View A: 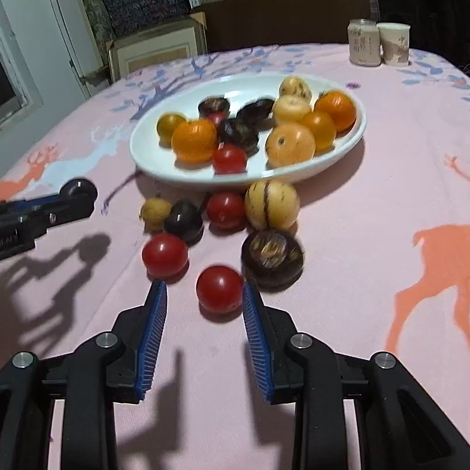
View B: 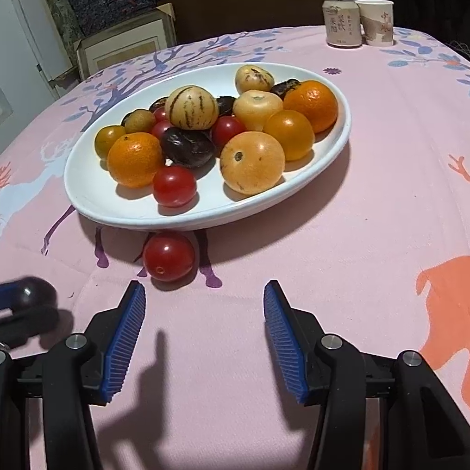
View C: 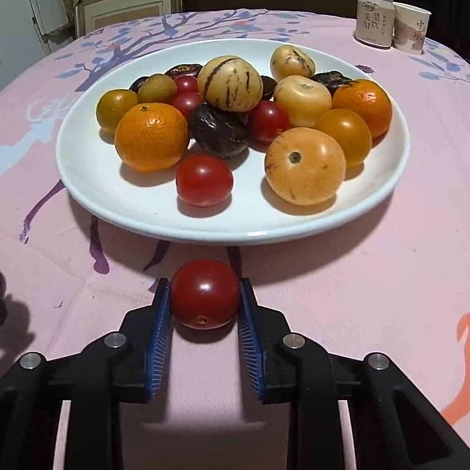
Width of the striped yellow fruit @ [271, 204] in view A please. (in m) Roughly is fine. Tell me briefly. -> Approximately 0.04 m.
